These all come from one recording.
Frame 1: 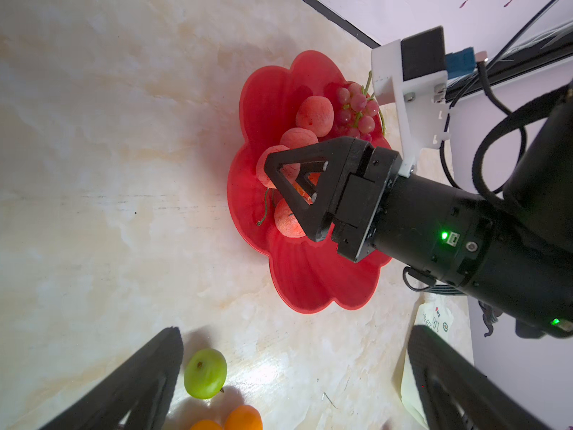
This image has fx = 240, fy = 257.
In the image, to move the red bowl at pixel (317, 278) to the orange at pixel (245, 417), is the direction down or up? down
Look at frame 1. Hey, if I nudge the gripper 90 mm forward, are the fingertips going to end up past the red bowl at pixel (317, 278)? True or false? False.
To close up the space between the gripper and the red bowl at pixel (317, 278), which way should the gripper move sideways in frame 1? right
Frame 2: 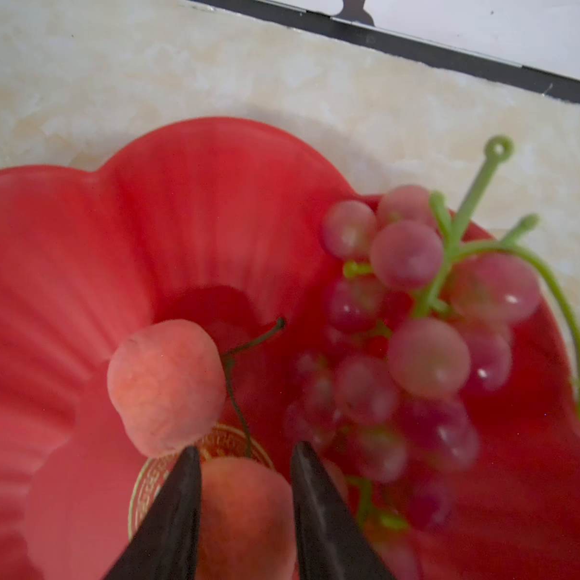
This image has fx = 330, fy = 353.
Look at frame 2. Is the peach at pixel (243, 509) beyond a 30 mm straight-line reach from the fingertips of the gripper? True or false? False.
